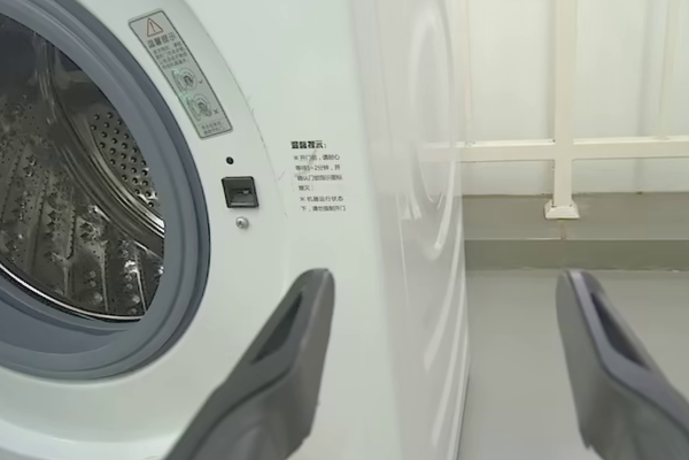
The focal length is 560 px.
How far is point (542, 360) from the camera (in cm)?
88.7
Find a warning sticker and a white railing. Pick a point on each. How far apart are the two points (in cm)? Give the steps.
Warning sticker: pixel (164, 44), depth ≈ 34.0 cm
White railing: pixel (562, 151), depth ≈ 113.9 cm
Offset in the image plane ≈ 43.9 cm
Depth offset = 113.9 - 34.0 = 79.9 cm
Straight-line distance = √(offset in the image plane² + depth offset²) = √(43.9² + 79.9²) = 91.2 cm
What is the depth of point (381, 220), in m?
0.351
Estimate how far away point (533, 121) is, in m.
1.183
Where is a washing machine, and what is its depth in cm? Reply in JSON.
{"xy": [56, 262], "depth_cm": 60.1}
